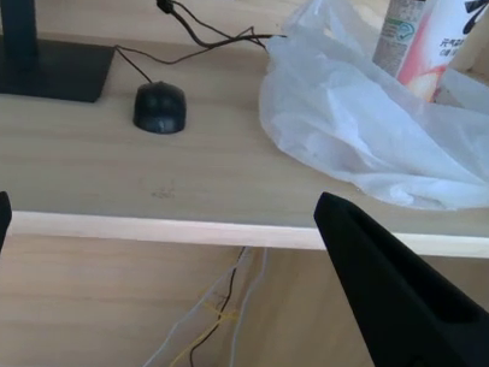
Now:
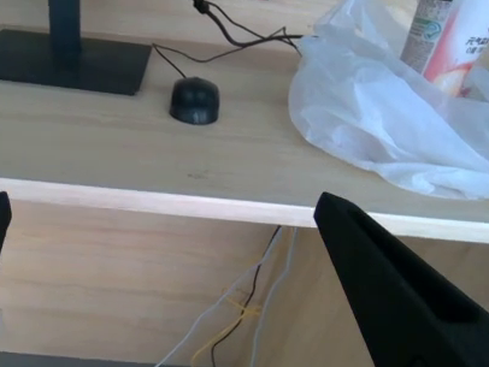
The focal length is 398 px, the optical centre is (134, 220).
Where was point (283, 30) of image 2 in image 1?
[251, 30]
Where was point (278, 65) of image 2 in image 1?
[247, 65]
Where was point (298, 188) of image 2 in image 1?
[271, 204]
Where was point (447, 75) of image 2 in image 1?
[421, 78]
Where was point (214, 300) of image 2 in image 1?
[191, 304]
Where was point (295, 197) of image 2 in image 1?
[270, 216]
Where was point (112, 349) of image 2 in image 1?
[89, 358]
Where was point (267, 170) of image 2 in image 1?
[239, 184]
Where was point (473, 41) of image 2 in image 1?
[447, 43]
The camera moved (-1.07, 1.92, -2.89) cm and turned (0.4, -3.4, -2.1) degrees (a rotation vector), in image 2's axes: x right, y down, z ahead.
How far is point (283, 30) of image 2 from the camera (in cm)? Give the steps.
Match in image 1: (251, 30)
Lens distortion: small
Corrected for the turn = (251, 30) rotated by (-0.4, 3.4, 2.1) degrees = (284, 35)
Parallax in y = 35 - 30 = 5 px, too small to triangulate
Estimated depth: about 66.0 cm
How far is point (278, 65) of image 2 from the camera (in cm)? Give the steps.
Match in image 1: (247, 65)
Lens distortion: small
Corrected for the turn = (247, 65) rotated by (-0.4, 3.4, 2.1) degrees = (278, 70)
Parallax in y = 70 - 65 = 5 px, too small to triangulate
Estimated depth: about 58.1 cm
